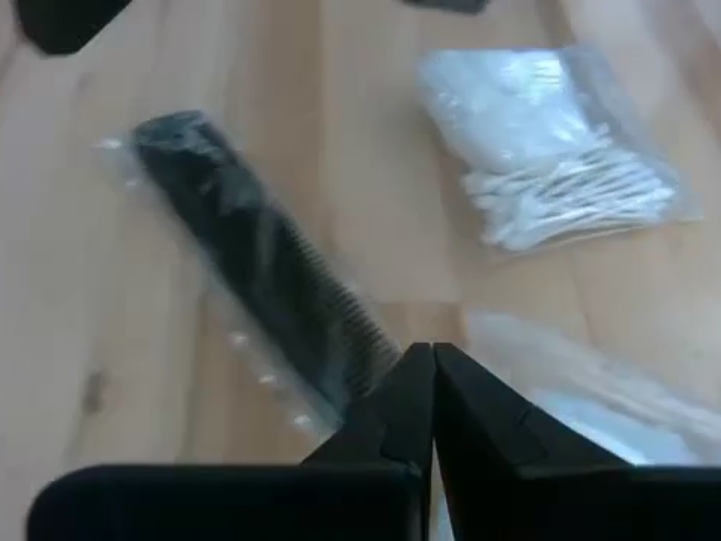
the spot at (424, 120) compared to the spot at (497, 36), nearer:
the spot at (424, 120)
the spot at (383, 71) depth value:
8.1 inches
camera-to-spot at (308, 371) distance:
5.4 inches
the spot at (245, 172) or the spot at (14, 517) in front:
the spot at (14, 517)
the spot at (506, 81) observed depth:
7.2 inches
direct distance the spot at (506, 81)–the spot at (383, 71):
2.1 inches
